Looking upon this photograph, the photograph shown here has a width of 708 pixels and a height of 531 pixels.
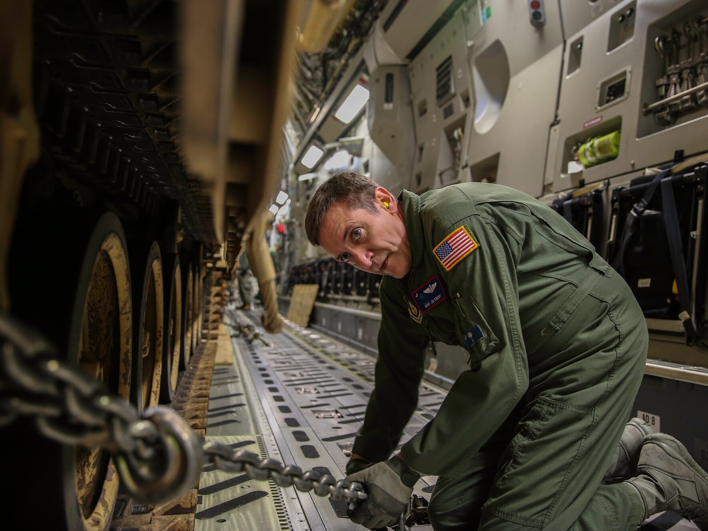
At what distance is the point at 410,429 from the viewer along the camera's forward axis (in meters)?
2.88

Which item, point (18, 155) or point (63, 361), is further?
point (63, 361)

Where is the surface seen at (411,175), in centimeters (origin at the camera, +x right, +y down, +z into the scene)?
(78, -122, 623)

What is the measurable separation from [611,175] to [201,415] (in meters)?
3.03

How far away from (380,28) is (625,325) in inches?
210

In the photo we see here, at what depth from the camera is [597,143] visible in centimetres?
327

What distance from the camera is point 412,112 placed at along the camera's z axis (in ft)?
20.7

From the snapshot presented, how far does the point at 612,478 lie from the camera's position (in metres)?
1.91

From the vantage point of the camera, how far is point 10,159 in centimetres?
47

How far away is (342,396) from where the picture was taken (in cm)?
366

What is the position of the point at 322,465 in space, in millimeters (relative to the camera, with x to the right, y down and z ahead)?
(-157, 993, 2251)

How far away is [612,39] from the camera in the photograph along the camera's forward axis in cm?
329

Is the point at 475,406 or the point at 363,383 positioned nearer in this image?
the point at 475,406

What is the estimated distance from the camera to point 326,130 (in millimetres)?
9129

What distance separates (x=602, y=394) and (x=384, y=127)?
18.0 ft

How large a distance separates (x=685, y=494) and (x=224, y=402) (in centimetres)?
270

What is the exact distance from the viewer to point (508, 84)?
458 cm

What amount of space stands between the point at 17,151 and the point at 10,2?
0.16 m

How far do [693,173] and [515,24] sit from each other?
2424 millimetres

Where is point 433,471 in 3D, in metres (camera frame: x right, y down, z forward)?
(0.23, 0.61, 1.35)

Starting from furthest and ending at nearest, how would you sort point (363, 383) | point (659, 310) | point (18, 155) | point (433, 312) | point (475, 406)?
point (363, 383) → point (659, 310) → point (433, 312) → point (475, 406) → point (18, 155)

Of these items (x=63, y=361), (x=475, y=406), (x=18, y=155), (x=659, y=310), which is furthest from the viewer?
(x=659, y=310)

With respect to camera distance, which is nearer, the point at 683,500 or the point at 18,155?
the point at 18,155
